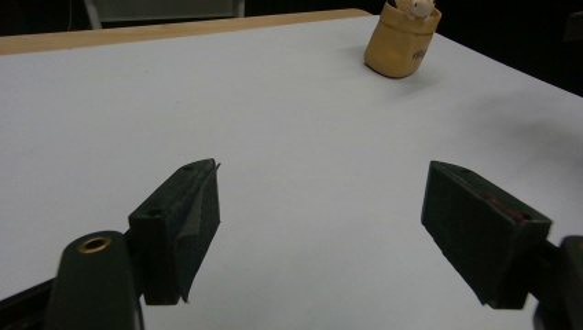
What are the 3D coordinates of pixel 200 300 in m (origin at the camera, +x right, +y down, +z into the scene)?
(-0.050, 0.073, 0.161)

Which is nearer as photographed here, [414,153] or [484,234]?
[484,234]

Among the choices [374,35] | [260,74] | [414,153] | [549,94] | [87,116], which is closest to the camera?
[87,116]

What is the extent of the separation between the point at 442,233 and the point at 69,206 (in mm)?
210

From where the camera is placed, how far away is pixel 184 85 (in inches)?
12.22

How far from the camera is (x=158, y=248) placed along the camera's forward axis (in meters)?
0.068

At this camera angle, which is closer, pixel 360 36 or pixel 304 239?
pixel 304 239

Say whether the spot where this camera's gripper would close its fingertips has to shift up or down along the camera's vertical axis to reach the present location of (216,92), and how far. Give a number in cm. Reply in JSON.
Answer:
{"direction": "up", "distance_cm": 8.3}

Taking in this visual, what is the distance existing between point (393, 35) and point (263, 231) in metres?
0.301

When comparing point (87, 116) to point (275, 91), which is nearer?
point (87, 116)

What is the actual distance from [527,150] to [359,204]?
0.232m

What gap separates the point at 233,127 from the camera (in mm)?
273

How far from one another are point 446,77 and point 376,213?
0.310 meters

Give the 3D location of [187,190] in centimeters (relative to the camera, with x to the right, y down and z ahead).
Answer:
(-2.7, 0.7, 7.8)

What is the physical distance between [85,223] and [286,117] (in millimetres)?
187

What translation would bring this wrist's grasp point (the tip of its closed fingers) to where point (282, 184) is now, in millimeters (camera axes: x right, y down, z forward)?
(-17, 8, 118)

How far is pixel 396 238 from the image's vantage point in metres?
0.212

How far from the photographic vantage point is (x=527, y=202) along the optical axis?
0.263 m

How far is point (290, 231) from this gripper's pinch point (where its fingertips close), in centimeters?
9.6

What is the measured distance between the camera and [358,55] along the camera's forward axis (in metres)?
0.442

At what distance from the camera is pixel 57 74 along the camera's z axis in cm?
28.8

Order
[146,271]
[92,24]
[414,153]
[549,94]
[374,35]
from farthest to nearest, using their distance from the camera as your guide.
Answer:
1. [92,24]
2. [549,94]
3. [374,35]
4. [414,153]
5. [146,271]

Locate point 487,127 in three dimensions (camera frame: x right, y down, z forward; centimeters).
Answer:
(22.9, -4.5, 34.7)

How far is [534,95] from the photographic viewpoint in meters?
0.434

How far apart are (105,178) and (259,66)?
0.224 metres

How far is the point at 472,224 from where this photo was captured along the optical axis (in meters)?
0.078

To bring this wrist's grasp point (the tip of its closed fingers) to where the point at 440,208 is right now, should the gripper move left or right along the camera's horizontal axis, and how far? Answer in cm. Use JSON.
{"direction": "right", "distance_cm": 3.6}
